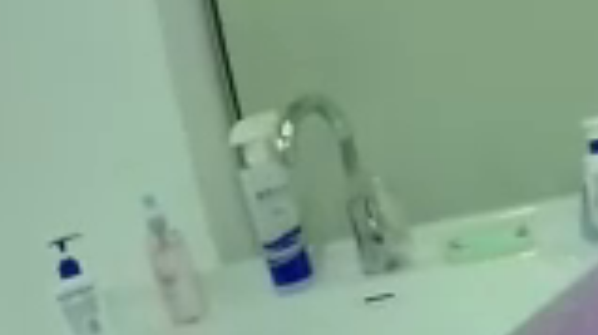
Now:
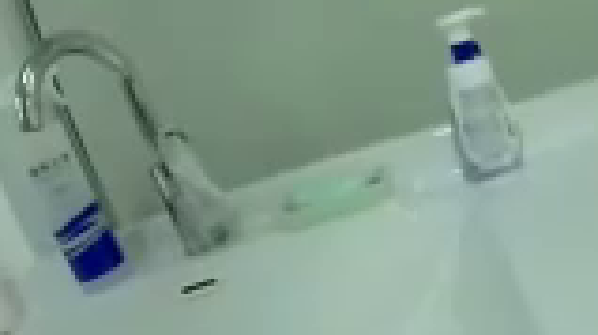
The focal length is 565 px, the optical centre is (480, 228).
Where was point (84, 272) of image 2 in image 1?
[281, 278]
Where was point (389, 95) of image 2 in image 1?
[514, 166]
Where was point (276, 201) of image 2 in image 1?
[444, 239]
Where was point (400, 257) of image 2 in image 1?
[538, 292]
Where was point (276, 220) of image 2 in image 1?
[443, 254]
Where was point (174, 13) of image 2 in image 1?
[350, 80]
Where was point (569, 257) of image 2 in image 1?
out of view
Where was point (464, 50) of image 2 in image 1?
out of view
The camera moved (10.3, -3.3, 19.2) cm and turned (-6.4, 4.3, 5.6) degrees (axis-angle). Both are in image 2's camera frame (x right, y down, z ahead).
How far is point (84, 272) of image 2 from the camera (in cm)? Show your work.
Match in image 1: (281, 278)
Lens distortion: too large to triangulate
Depth ≈ 53.4 cm
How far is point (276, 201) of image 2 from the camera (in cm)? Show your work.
Match in image 1: (444, 239)
Lens distortion: small
With the camera's turn undone = (444, 239) rotated by (6.4, -4.3, -5.6) degrees = (399, 181)
Parallax in x = 399 − 276 = 123 px
Pixels from centre = 399 − 480 = -81 px
Depth = (focal length × move right − pixels from centre × move ahead) ÷ parallax = (565 × 10.3 − (-81) × 19.2) ÷ 123 = (5819.5 − (-1555.2)) ÷ 123 = 7374.7 ÷ 123 = 60.0 cm
